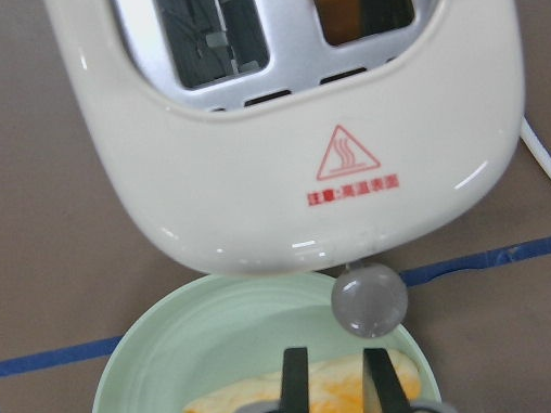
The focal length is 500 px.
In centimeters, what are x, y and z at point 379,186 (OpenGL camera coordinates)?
(2.8, 0.5, -13.7)

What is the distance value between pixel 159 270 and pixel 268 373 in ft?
0.289

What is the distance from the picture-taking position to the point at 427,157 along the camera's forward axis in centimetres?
13.6

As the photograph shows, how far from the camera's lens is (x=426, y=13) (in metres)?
0.135

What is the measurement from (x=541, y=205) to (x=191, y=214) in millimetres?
232

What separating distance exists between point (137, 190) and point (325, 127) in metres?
0.055

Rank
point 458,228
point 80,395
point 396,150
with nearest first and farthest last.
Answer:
point 396,150 < point 458,228 < point 80,395

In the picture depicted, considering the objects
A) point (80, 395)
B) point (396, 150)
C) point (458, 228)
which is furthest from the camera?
point (80, 395)

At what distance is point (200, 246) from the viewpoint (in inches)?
5.65

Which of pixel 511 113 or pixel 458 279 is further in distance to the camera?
pixel 458 279

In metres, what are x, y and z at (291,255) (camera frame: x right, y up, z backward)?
(0.004, -0.014, -0.143)

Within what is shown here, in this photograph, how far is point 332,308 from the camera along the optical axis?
0.529 feet

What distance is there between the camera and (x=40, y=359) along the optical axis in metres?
0.312

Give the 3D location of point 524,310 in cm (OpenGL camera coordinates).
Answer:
(14.8, -6.2, -29.4)

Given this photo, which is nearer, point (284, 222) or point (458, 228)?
point (284, 222)

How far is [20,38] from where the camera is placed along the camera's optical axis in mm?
297

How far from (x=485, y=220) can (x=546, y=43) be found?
4.22 inches

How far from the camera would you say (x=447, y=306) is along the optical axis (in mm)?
296

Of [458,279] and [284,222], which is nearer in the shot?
[284,222]

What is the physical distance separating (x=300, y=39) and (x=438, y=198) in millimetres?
58

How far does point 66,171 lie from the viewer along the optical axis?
302 millimetres

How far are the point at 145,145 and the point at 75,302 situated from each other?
0.202m

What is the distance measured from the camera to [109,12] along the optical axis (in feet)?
0.455
